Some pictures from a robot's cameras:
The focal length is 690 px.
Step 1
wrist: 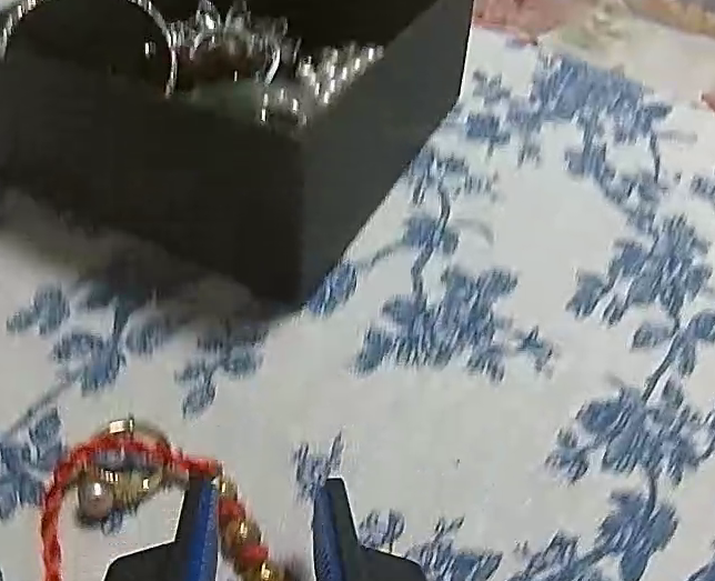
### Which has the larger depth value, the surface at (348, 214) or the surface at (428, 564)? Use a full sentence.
For the surface at (348, 214) versus the surface at (428, 564), the deeper object is the surface at (348, 214).

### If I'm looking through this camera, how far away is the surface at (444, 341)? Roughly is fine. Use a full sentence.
The z-distance from the camera to the surface at (444, 341) is 7 inches.

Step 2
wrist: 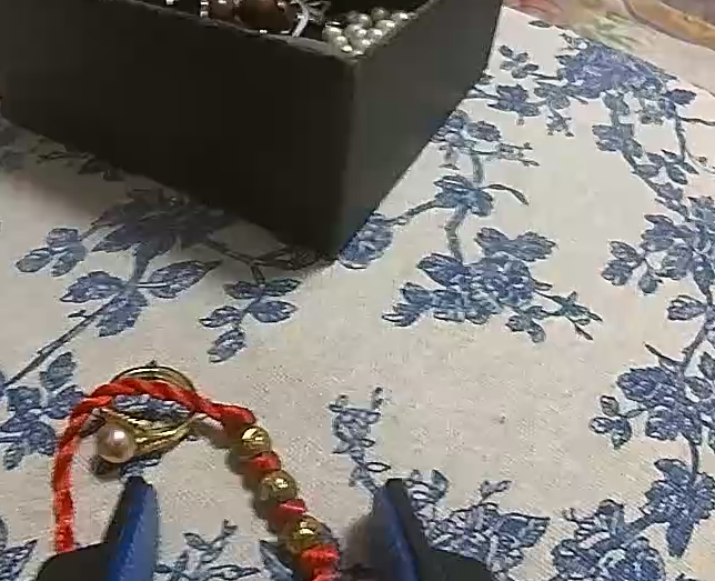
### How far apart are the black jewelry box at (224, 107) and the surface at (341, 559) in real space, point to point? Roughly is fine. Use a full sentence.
The surface at (341, 559) lies at a distance from the black jewelry box at (224, 107) of about 4 inches.

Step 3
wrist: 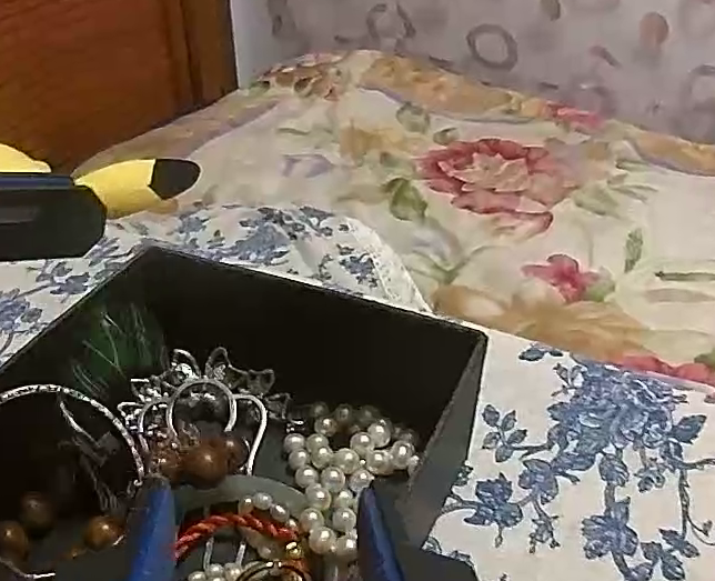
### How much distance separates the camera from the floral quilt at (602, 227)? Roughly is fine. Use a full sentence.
The floral quilt at (602, 227) lies at roughly 37 inches from the camera.

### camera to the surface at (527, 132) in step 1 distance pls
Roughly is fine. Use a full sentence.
From where the picture was taken, the surface at (527, 132) in step 1 is about 10 inches away.

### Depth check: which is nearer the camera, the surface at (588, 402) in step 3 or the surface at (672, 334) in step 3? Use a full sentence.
The surface at (588, 402) in step 3 and the surface at (672, 334) in step 3 differ in depth, and the closer of them is the surface at (588, 402) in step 3.

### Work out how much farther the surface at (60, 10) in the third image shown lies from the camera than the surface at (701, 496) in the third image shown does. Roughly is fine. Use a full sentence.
Seen from the camera, the surface at (60, 10) in the third image shown lies further off than the surface at (701, 496) in the third image shown by about 31 inches.

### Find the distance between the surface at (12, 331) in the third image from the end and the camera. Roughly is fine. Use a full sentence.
The depth of the surface at (12, 331) in the third image from the end is 7 inches.

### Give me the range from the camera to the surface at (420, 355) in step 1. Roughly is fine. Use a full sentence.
The camera depth at the surface at (420, 355) in step 1 is 7 inches.

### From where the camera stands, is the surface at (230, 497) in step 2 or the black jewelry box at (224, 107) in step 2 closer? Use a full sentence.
Of the black jewelry box at (224, 107) in step 2 and the surface at (230, 497) in step 2, the one nearer the lens is the surface at (230, 497) in step 2.

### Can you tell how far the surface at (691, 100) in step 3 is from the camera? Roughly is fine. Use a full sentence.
The surface at (691, 100) in step 3 lies at roughly 70 inches from the camera.

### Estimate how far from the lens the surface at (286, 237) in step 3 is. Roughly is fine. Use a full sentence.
Looking through the camera, the surface at (286, 237) in step 3 is about 29 inches away.

